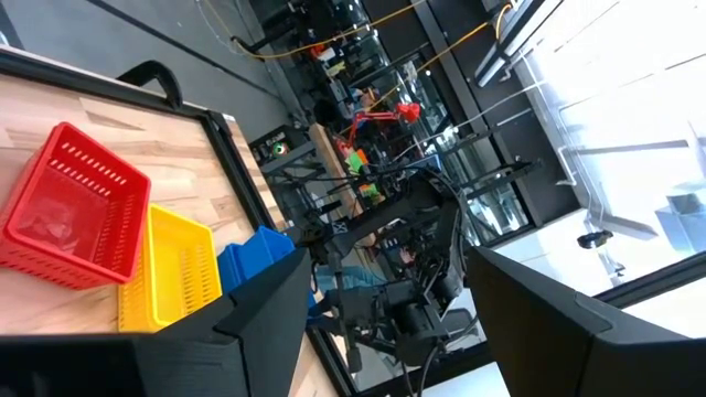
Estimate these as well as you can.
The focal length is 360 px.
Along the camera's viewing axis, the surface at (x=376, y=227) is 0.77 m out.
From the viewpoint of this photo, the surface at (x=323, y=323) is 0.57 m away.
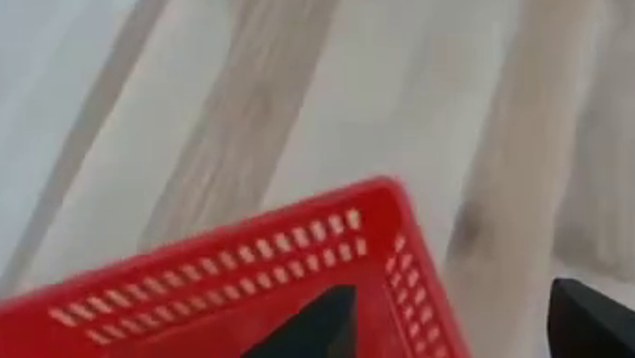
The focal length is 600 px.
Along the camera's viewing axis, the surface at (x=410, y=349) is 0.24 m out.
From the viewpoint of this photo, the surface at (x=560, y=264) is 0.25 m away.
